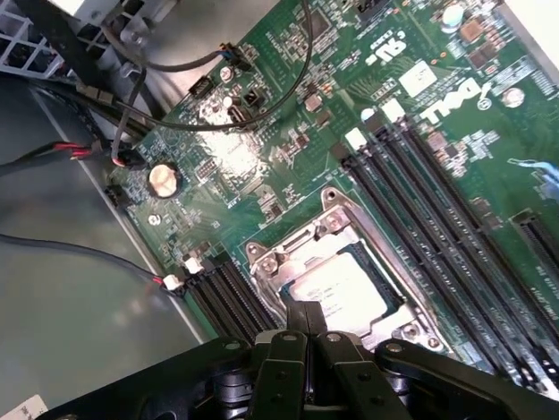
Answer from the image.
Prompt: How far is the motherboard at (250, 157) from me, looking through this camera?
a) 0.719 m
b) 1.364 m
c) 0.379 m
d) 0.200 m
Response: d

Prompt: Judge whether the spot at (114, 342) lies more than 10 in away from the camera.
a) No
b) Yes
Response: a

